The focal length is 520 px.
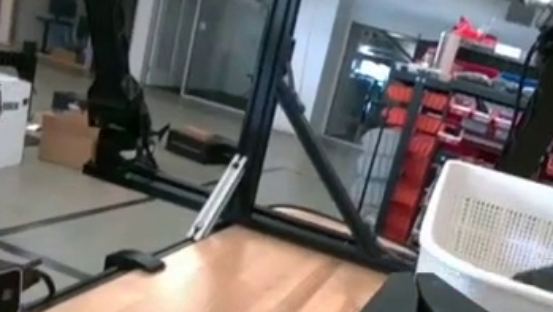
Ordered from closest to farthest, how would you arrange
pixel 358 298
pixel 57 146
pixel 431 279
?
1. pixel 431 279
2. pixel 358 298
3. pixel 57 146

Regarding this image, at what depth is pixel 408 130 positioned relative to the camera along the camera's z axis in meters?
2.583

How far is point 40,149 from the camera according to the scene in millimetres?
3774

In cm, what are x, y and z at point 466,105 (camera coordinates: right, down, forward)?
(85.2, -23.0, 222.6)

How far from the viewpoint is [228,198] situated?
0.795 m

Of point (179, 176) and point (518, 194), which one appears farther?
point (179, 176)

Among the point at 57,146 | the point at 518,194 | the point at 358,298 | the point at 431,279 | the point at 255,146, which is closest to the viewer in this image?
the point at 431,279

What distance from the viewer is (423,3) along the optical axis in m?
4.518

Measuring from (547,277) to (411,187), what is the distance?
2.393 metres

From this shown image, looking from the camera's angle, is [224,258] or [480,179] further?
[224,258]

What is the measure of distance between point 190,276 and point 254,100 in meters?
0.298

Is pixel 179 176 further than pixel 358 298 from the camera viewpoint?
Yes

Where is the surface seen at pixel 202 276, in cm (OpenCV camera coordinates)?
(-8.4, 13.9, 60.1)

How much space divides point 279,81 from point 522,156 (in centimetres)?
35.8

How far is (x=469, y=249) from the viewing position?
0.387 m

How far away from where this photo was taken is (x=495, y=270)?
0.380 m

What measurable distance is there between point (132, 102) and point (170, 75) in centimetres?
413.8

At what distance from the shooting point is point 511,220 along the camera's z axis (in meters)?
0.378

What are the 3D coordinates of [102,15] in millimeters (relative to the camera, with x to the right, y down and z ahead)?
(-232, -190, 767)

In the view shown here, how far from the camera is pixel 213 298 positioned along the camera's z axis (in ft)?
1.796

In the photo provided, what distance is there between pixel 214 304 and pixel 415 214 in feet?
7.123

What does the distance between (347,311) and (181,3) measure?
181.42 inches

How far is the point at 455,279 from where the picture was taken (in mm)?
132
